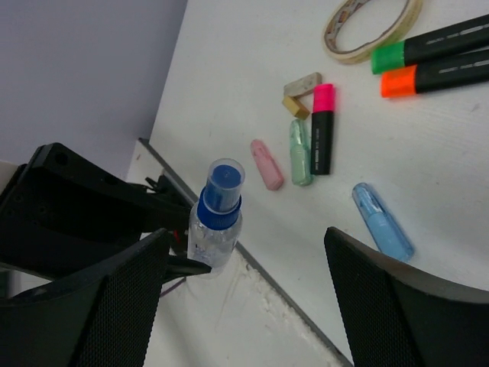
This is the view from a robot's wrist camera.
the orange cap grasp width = 0.030 m.
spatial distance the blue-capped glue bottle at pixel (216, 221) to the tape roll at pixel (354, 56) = 0.262 m.
